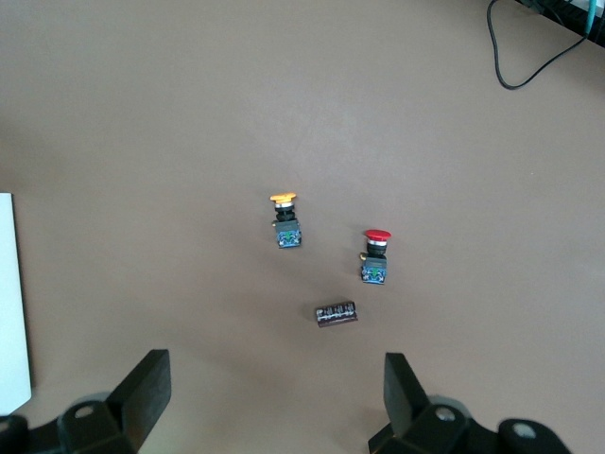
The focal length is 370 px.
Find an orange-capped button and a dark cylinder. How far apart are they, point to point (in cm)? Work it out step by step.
Orange-capped button: at (285, 219), depth ≈ 55.1 cm
Dark cylinder: at (337, 314), depth ≈ 56.3 cm
Offset across the image ≈ 16.5 cm
Depth offset = 56.3 − 55.1 = 1.2 cm
Distance = √(offset across the image² + depth offset²) = √(16.5² + 1.2²) = 16.5 cm
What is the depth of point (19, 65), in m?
0.567
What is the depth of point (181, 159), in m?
0.570
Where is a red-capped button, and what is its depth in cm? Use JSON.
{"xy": [375, 254], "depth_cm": 55.4}
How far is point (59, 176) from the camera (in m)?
0.584
